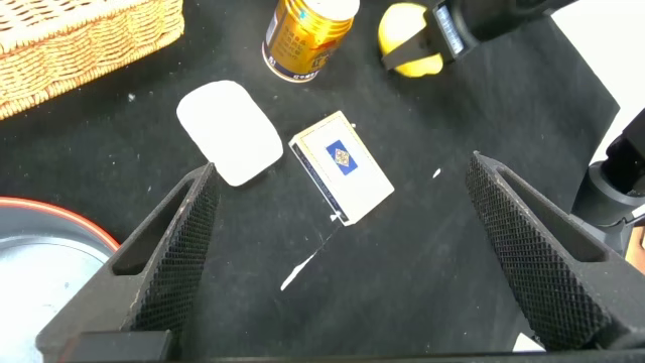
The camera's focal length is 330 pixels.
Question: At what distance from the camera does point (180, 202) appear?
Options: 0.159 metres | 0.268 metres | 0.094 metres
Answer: 0.094 metres

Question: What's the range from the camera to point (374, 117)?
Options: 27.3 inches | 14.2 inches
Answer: 14.2 inches

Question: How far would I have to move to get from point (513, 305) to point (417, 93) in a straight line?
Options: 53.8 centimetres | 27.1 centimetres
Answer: 27.1 centimetres

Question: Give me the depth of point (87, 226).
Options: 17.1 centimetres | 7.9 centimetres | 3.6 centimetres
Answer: 17.1 centimetres

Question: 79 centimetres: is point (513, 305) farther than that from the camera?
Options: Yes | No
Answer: No

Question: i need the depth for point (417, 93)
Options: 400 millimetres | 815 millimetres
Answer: 400 millimetres

